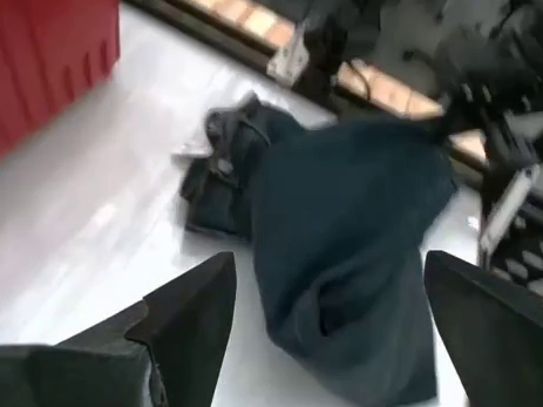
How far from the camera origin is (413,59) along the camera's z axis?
2.536 metres

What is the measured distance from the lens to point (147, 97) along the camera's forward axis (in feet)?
1.912

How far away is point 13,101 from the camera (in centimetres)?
40.6

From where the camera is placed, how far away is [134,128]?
1.796ft

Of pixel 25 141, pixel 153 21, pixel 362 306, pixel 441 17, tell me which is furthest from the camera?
pixel 441 17

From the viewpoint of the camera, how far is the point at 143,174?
0.515 m

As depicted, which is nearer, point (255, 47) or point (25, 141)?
point (25, 141)

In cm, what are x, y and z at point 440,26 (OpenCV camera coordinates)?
(136.0, -142.5, 295.4)

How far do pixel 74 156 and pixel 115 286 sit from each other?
0.184m

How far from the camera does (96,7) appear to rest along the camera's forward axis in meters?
0.437

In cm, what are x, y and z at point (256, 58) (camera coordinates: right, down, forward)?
(-2.6, -26.1, 68.3)

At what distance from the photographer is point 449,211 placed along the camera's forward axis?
654mm

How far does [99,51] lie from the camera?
0.492m

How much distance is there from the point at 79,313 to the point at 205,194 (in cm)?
18.3

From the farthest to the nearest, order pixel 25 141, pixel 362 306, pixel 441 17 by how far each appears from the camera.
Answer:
pixel 441 17 → pixel 25 141 → pixel 362 306

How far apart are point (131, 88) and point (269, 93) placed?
22.4 cm

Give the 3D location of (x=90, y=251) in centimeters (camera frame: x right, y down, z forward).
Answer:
(-20.4, 5.5, 44.3)

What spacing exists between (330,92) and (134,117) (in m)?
0.328

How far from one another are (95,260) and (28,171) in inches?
5.55

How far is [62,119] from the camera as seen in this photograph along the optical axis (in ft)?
1.710

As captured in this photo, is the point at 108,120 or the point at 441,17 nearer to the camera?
the point at 108,120

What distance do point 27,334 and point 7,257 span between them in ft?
0.288
